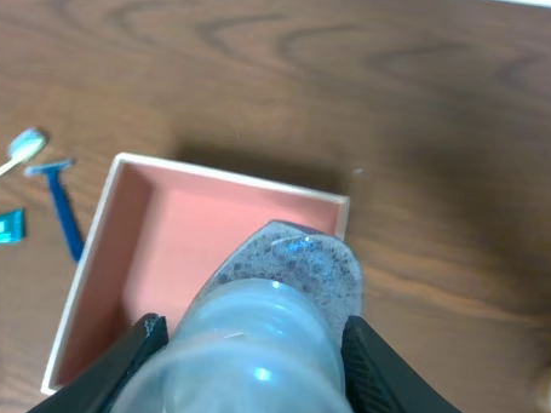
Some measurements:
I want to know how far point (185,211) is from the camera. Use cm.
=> 39.8 centimeters
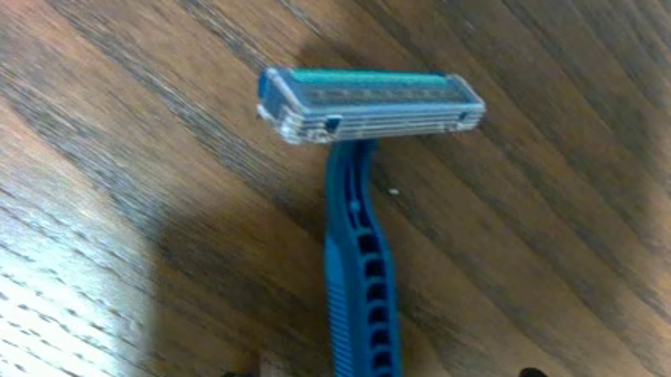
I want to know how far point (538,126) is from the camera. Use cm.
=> 10.6 centimeters
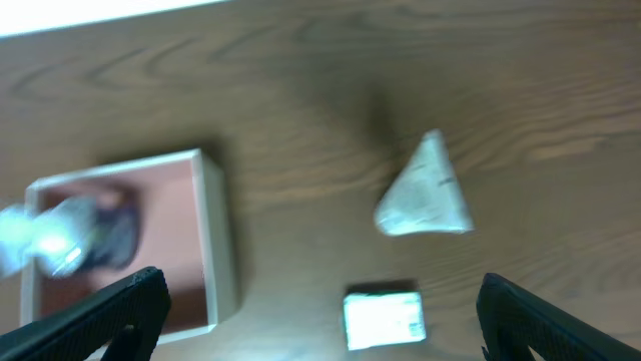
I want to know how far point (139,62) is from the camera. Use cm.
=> 50.5 centimeters
